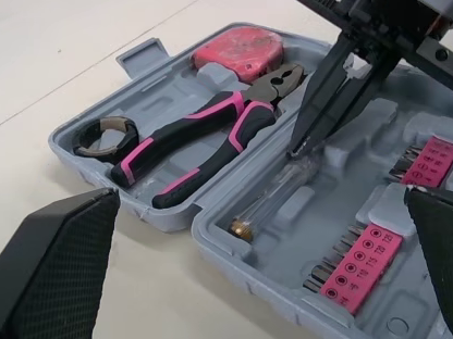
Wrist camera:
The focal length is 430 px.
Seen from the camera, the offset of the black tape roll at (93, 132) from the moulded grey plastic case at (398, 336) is 15.7 centimetres to the left, 8.9 centimetres up and 11.9 centimetres forward.
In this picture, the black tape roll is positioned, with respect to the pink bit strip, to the left.
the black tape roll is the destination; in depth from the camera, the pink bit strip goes farther
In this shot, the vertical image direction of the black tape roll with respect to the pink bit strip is up.
